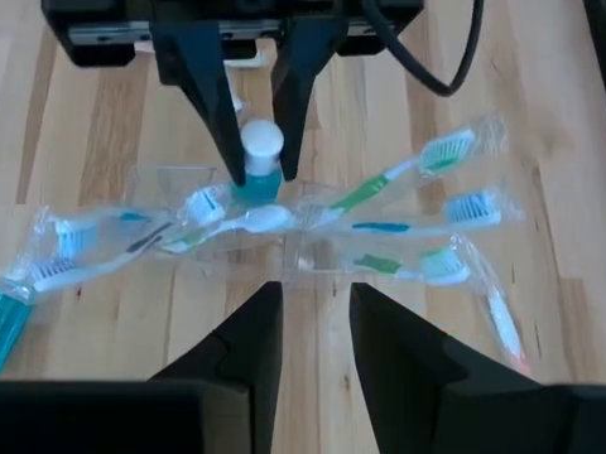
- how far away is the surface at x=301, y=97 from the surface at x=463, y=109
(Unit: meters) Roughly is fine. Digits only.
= 0.29
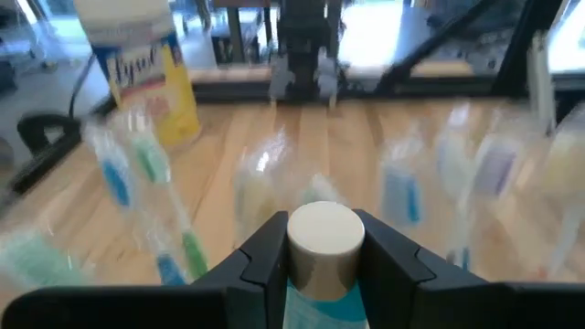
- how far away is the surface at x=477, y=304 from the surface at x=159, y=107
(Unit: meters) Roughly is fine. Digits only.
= 0.44
